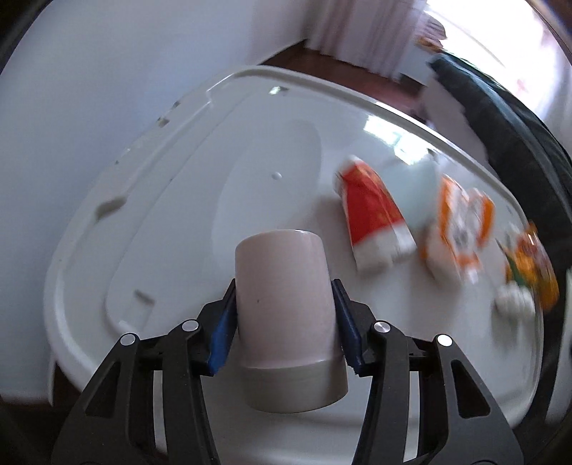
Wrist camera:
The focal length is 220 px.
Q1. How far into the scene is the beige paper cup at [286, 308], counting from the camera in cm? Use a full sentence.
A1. The camera's distance to the beige paper cup at [286, 308] comes out to 7.7 cm.

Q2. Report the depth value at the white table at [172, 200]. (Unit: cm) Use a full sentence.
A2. Along the camera's viewing axis, the white table at [172, 200] is 14.4 cm out.

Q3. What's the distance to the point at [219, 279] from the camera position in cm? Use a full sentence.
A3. The camera is separated from the point at [219, 279] by 12.6 cm.

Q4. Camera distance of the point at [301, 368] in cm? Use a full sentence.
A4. The camera sees the point at [301, 368] at a depth of 6.8 cm.

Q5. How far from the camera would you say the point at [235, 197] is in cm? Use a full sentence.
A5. In camera coordinates, the point at [235, 197] has a depth of 15.5 cm.

